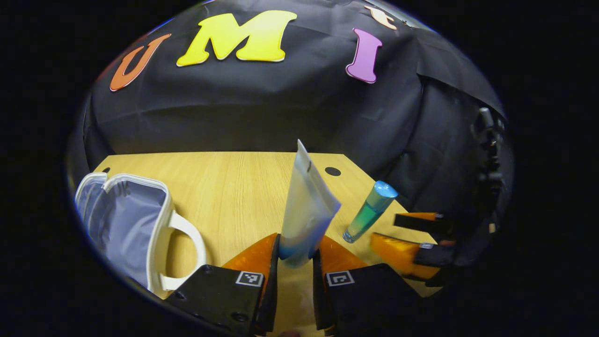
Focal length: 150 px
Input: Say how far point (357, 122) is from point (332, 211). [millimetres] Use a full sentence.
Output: Going straight from point (357, 122) to point (332, 211) covers 578 millimeters.
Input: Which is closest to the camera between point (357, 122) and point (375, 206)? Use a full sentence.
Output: Comparing point (357, 122) with point (375, 206), the nearer to the camera is point (375, 206).
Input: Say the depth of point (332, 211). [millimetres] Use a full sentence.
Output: Point (332, 211) has a depth from the camera of 72 millimeters.
